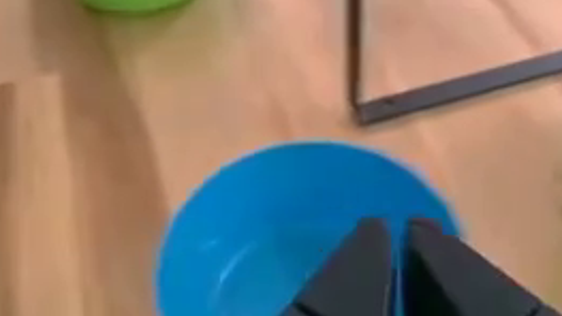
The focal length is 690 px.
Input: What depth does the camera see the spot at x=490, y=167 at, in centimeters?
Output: 34.7
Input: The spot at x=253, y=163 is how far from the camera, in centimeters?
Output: 30.2
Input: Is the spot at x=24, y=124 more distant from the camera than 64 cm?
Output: no
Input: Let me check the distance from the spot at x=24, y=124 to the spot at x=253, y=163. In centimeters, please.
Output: 15.6
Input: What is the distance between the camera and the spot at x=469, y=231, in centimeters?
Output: 32.3
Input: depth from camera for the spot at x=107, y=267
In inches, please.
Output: 12.8
